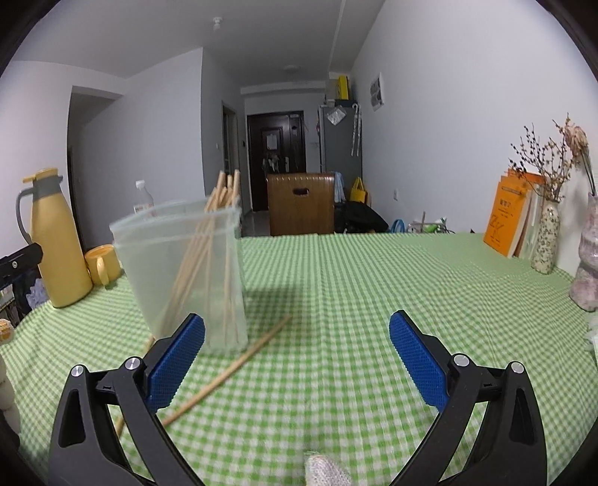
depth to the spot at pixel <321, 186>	1279 mm
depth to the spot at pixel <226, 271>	227 mm
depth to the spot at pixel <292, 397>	200 mm
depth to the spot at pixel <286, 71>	3136 mm
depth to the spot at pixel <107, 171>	2441 mm
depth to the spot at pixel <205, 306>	235 mm
